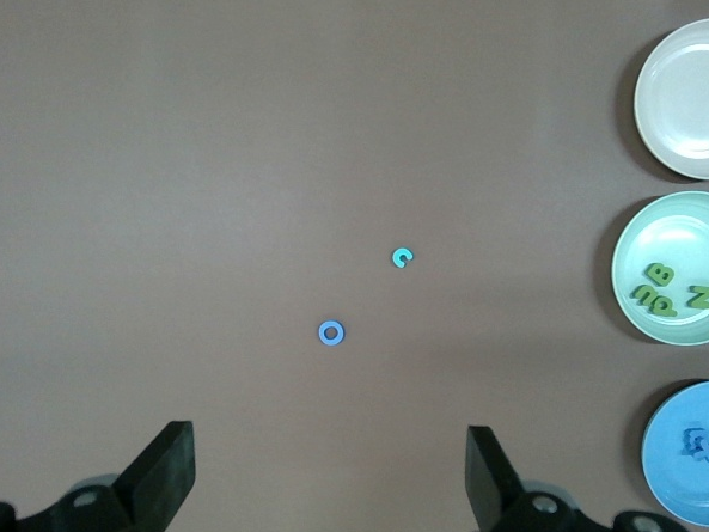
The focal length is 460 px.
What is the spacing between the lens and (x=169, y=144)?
1.999 feet

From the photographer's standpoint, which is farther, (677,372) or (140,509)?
(677,372)

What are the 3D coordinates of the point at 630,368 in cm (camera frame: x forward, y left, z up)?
(61.3, -37.2, -13.8)

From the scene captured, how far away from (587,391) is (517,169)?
31.4 cm

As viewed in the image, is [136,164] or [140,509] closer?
[140,509]

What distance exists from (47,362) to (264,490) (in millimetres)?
342

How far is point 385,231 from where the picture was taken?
2.005 ft

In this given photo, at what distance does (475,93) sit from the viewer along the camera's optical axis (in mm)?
600

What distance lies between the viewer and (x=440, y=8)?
59.6 centimetres

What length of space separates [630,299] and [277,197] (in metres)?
0.484

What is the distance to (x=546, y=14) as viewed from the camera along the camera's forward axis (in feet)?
1.948

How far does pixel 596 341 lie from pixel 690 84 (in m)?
0.353

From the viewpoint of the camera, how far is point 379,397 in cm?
62.0

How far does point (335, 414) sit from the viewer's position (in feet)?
2.041

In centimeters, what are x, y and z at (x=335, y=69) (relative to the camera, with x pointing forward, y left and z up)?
(60.1, 2.5, 25.4)

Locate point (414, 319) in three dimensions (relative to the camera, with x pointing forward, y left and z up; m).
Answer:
(0.615, -0.080, -0.072)

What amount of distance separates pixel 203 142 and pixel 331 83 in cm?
18.4

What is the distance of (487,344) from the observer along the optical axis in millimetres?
615

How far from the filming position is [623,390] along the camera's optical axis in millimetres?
615

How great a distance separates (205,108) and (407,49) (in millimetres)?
273
